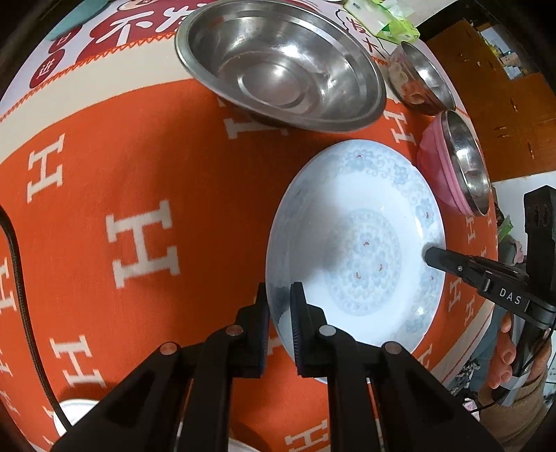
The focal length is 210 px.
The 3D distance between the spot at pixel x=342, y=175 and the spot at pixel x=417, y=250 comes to 4 inches.
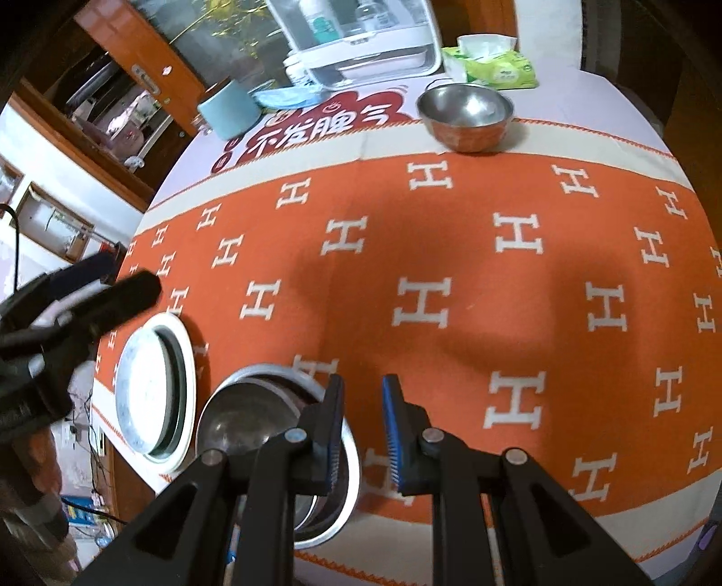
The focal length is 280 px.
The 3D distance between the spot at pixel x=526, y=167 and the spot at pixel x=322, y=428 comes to 13 inches.
